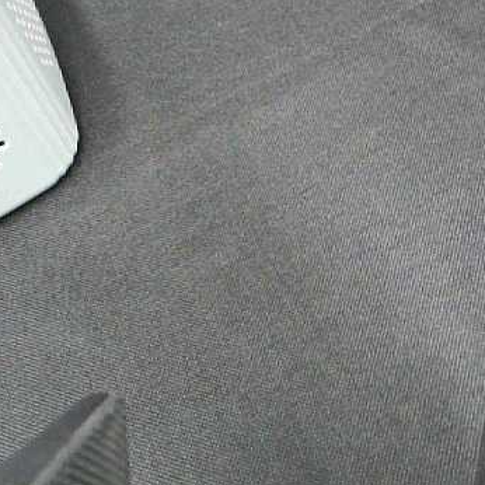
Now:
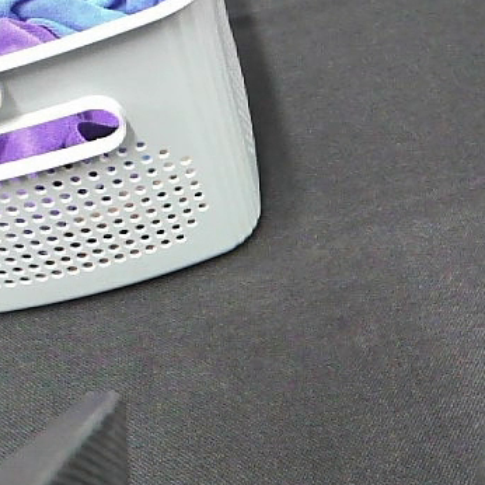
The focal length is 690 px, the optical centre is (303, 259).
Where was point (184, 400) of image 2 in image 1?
[39, 365]
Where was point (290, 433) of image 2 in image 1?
[164, 375]
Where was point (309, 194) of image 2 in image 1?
[130, 100]
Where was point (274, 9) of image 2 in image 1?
out of view
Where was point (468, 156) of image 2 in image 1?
[297, 26]
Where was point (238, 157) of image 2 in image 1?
[30, 78]
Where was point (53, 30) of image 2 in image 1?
out of view
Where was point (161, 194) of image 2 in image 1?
out of view
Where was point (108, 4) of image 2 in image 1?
out of view
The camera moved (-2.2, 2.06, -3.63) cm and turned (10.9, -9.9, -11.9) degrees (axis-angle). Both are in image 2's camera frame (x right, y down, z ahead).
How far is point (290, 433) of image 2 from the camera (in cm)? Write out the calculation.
Match in image 1: (164, 375)
Lens distortion: small
With the camera's turn undone = (164, 375) rotated by (-10.9, 9.9, 11.9) degrees = (246, 491)
Shift in y = 491 - 433 = 58 px
Pixels from centre = 491 - 259 = 232 px
Depth = (focal length · move down - pixels from centre · move ahead) / shift = (690 · 2.06 - 232 · (-3.63)) / 58 = (1421.4 - (-842.16)) / 58 = 2263.56 / 58 = 39.0 cm
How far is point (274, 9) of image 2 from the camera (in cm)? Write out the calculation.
Match in image 1: out of view, so can't triangulate
Depth ≈ 67.5 cm
